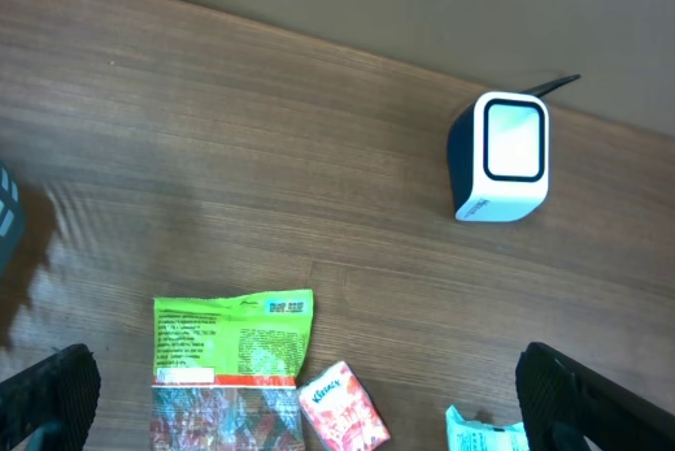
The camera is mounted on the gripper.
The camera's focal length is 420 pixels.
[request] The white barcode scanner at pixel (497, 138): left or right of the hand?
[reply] Confirmed: right.
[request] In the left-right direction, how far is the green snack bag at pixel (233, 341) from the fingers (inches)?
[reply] It's 2.6 inches to the left.
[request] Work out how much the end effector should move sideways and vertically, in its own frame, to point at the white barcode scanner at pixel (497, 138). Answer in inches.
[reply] The gripper should go 7.6 inches to the right and 1.7 inches down.
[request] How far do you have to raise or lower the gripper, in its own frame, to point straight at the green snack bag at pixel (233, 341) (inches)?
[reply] In gripper coordinates, the vertical correction needed to align with the green snack bag at pixel (233, 341) is 7.2 inches down.
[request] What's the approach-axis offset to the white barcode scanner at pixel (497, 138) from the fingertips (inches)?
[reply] 13.8 inches along the approach axis.
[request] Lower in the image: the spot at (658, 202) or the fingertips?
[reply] In the image, the fingertips appear lower than the spot at (658, 202).
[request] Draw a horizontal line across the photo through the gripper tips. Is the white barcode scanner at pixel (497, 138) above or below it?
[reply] The white barcode scanner at pixel (497, 138) appears above the gripper tips in the photo.
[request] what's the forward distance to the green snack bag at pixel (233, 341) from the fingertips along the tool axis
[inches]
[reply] Roughly 8.2 inches ahead of the tips.
